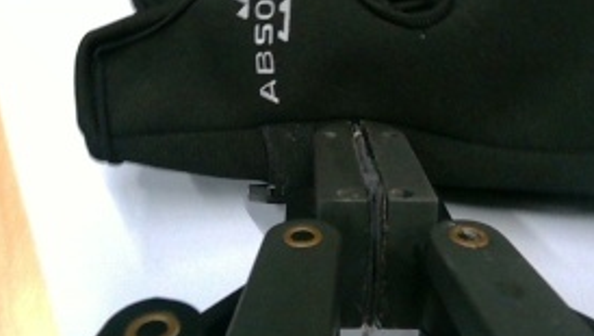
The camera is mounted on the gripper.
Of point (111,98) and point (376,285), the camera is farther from point (111,98).
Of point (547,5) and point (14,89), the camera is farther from point (14,89).
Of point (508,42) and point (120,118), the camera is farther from point (120,118).
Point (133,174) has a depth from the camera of 0.145 meters.
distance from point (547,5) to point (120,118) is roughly 0.102 meters
